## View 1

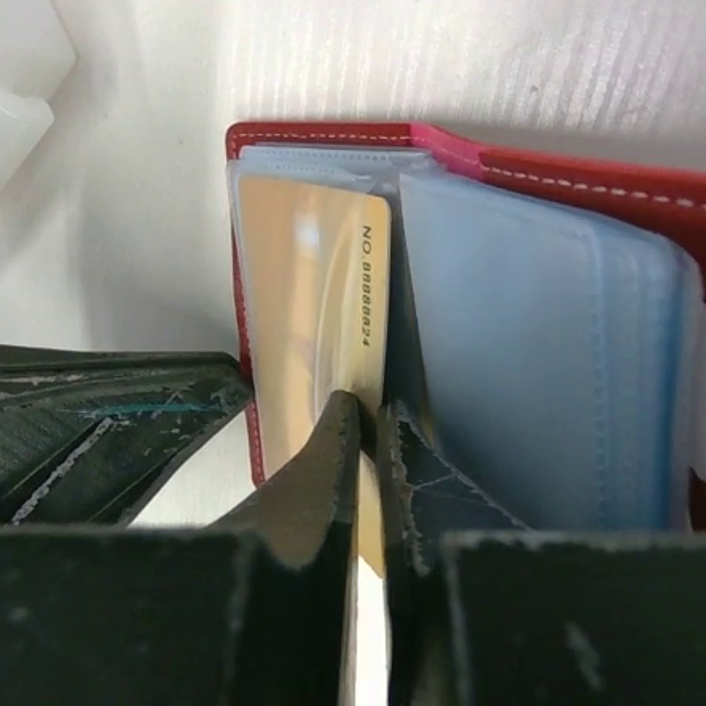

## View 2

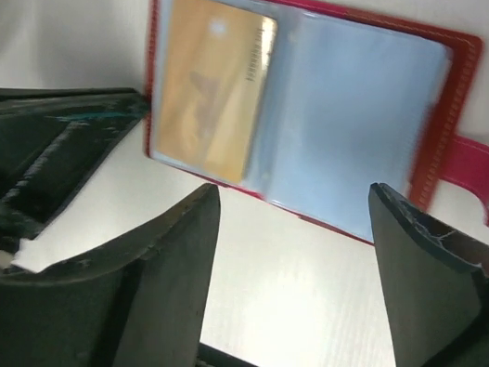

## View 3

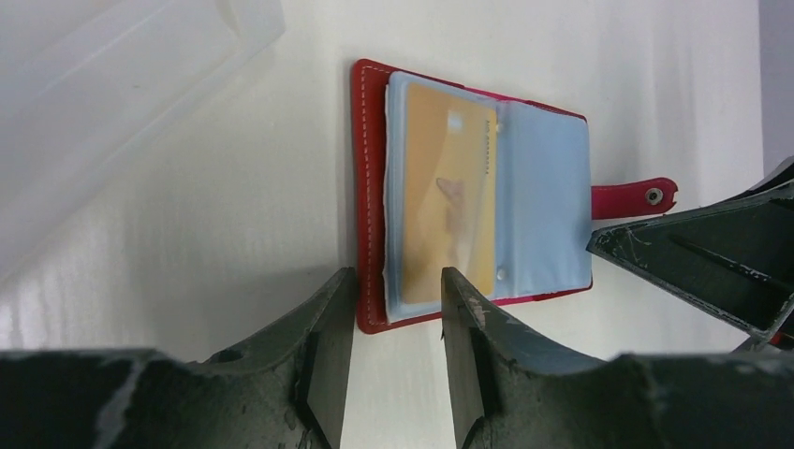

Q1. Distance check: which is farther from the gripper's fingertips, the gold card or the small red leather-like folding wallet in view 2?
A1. the gold card

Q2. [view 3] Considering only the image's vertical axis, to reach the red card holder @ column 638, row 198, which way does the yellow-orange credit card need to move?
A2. down

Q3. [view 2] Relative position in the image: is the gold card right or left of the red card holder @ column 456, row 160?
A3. left

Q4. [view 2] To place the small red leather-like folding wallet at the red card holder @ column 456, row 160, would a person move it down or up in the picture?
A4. down

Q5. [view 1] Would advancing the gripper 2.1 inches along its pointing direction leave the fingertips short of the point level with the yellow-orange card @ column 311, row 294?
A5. no

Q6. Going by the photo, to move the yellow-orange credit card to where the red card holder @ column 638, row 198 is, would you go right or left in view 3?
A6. right

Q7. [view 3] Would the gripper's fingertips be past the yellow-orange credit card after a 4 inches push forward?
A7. yes

